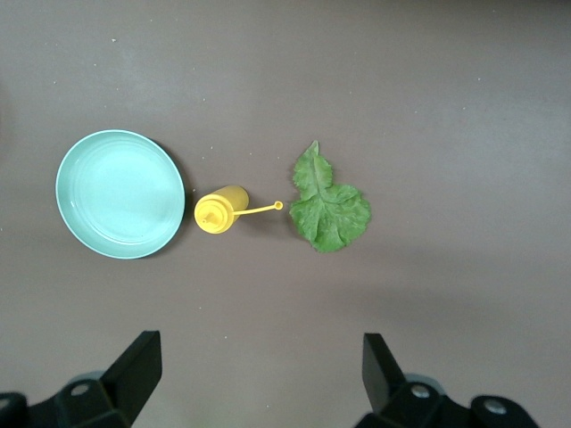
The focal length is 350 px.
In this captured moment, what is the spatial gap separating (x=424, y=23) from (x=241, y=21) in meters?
0.264

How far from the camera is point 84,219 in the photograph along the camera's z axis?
0.542 m

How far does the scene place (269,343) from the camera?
0.587 meters

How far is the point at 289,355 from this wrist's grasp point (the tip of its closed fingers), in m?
0.463

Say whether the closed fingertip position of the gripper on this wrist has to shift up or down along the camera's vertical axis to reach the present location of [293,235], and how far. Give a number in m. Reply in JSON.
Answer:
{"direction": "up", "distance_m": 0.027}

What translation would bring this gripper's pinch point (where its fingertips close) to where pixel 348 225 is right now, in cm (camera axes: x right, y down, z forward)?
(10.5, -4.5, 37.6)

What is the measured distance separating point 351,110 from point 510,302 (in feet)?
1.343

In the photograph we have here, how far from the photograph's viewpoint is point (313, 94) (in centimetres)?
51.4

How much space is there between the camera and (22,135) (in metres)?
0.534

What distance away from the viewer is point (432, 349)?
0.582m

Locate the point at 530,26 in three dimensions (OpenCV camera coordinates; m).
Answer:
(0.347, -0.271, 0.490)

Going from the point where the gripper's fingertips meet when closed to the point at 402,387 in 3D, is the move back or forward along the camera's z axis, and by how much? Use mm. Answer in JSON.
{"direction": "back", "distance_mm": 56}

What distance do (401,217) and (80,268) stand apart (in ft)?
1.747

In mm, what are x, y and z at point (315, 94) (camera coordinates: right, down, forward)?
(41, -181, 513)

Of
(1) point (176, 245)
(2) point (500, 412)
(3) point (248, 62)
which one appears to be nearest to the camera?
(2) point (500, 412)

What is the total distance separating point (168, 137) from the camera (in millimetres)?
529

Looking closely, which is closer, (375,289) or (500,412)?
(500,412)

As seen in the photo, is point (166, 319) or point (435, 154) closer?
point (435, 154)

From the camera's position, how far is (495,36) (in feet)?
1.618

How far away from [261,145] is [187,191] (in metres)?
0.137

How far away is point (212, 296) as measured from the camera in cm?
57.5

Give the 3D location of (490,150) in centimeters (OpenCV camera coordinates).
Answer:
(30.8, -9.9, 52.2)

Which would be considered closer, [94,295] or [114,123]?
[114,123]

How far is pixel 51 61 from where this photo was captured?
0.513 meters

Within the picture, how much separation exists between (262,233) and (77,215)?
29.3cm

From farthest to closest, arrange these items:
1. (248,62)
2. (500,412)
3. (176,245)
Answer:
1. (176,245)
2. (248,62)
3. (500,412)

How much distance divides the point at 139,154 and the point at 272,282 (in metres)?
0.290
